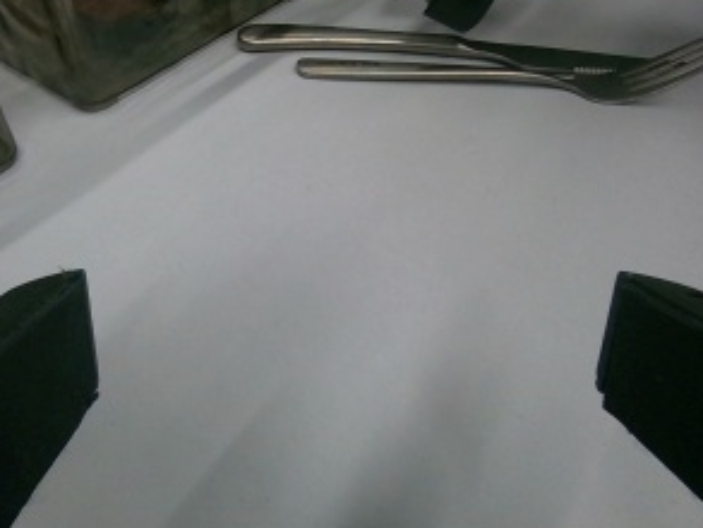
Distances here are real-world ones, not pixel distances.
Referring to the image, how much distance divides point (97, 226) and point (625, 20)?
315 mm

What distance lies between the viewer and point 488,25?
294 millimetres

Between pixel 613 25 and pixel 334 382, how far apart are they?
28.4 cm

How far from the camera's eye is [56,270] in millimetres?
155

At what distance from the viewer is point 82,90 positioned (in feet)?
0.637

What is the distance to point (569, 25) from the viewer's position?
305mm

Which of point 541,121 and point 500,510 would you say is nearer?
point 500,510

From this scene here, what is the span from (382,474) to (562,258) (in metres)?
0.103

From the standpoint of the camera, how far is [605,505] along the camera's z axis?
0.454 ft

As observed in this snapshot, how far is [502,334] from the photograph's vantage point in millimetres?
167

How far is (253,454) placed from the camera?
131 mm

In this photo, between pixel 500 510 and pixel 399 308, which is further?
pixel 399 308

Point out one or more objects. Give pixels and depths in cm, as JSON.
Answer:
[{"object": "fork", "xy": [514, 75], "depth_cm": 25.5}]

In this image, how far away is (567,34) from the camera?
0.977 ft

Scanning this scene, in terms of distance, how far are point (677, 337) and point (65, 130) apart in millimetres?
207

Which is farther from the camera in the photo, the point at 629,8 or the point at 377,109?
the point at 629,8

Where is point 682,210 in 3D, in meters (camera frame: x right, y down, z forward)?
(0.129, -0.021, 0.216)

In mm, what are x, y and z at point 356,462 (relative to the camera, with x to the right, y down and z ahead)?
(1, 51, 135)
